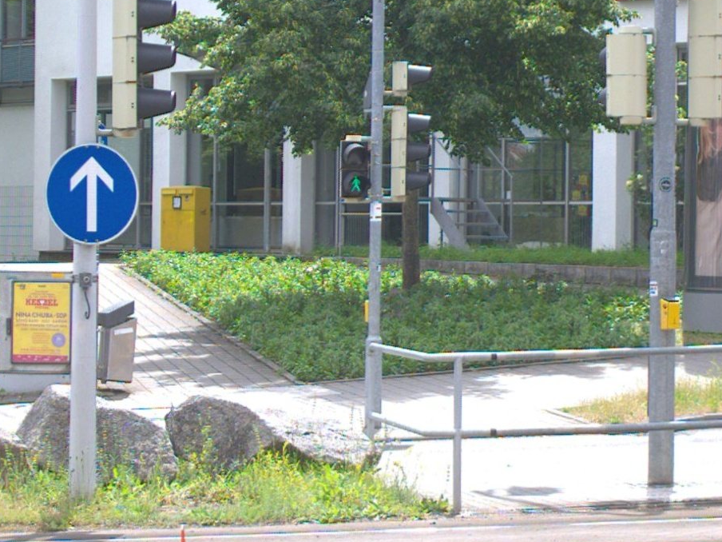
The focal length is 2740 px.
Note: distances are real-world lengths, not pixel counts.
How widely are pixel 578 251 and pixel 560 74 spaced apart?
468 cm

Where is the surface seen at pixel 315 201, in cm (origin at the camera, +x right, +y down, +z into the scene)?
(-83, -124, 4945)

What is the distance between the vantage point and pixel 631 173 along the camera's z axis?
144 feet

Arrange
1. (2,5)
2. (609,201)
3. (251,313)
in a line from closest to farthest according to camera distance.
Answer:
1. (251,313)
2. (609,201)
3. (2,5)

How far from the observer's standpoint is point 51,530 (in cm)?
1575

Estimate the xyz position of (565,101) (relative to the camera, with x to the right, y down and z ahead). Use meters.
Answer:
(2.50, -2.05, 33.44)

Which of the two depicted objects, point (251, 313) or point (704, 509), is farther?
point (251, 313)

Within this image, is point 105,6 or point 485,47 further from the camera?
point 105,6

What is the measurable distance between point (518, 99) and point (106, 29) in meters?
22.3

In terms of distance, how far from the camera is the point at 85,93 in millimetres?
54919

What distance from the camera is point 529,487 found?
20.1 m

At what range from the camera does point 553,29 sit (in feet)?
105

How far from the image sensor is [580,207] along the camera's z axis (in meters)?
45.1

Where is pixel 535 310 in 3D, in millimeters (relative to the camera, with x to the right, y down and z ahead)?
(2115, 476, 33239)

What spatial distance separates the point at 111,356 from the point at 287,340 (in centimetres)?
210

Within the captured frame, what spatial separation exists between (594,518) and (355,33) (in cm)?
1787

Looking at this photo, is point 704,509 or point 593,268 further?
point 593,268

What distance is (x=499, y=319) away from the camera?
32.4 m

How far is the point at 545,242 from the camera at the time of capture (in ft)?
150

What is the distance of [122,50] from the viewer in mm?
53613

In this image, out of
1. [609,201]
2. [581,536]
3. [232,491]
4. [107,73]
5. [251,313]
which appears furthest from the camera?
[107,73]

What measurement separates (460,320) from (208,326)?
4597 mm

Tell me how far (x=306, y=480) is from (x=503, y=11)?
16689 millimetres
